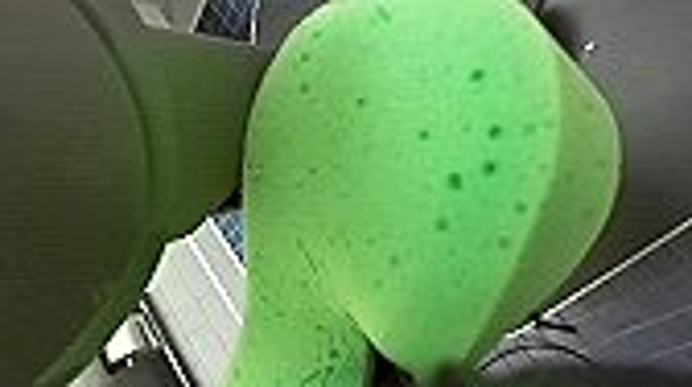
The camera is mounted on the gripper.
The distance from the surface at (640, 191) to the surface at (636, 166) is 2.6cm.
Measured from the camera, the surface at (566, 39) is 35.8cm away.
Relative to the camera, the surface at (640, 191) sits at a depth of 35.2cm.
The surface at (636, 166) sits 34.7cm from the camera.
